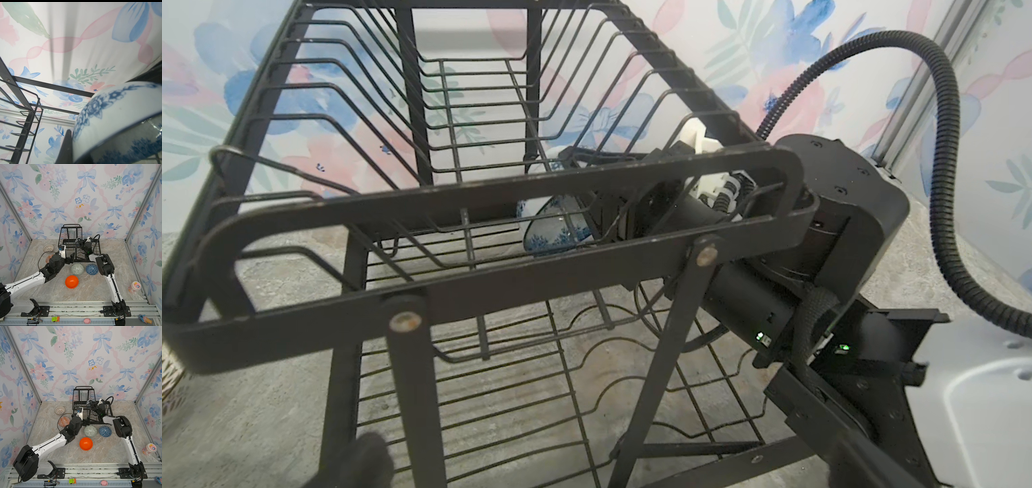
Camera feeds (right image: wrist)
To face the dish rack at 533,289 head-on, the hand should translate 2.2 centimetres to the left and 0.1 centimetres up.
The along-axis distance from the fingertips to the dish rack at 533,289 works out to 5.3 centimetres.
